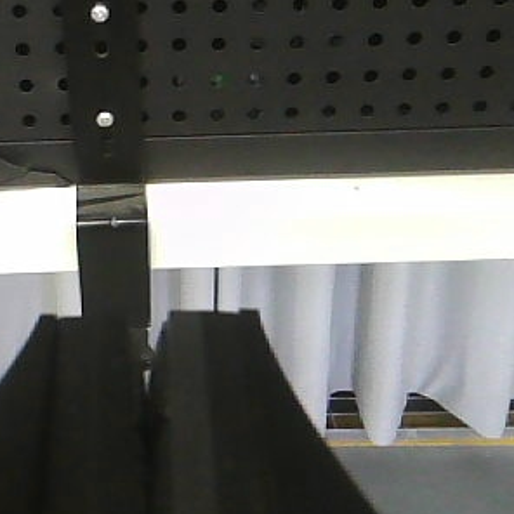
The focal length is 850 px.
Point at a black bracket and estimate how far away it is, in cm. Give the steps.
Position in the image: (99, 4)
Edge pixels: (78, 163), (143, 160)
Size in pixels = sqrt((143 - 78)^2 + (163 - 160)^2) = 65 px
True size ≈ 2.8 cm
Depth = focal length * true size / size in pixels = 850 * 2.8 / 65 = 36.6 cm
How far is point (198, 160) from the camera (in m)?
0.371
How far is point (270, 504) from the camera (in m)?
0.075
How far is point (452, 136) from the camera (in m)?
0.370
